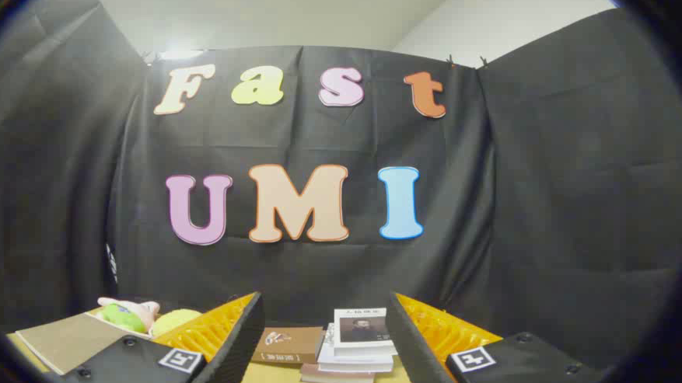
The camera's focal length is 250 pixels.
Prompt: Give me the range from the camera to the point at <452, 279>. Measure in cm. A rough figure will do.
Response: roughly 88 centimeters

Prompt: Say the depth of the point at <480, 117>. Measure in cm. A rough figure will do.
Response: roughly 102 centimeters

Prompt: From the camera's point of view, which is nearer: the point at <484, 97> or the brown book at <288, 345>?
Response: the brown book at <288, 345>

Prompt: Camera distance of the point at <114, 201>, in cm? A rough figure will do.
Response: roughly 84 centimeters

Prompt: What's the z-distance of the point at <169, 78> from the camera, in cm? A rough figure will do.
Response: roughly 105 centimeters

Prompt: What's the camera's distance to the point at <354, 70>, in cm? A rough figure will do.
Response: roughly 112 centimeters

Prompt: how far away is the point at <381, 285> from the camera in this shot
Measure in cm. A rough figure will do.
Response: roughly 90 centimeters

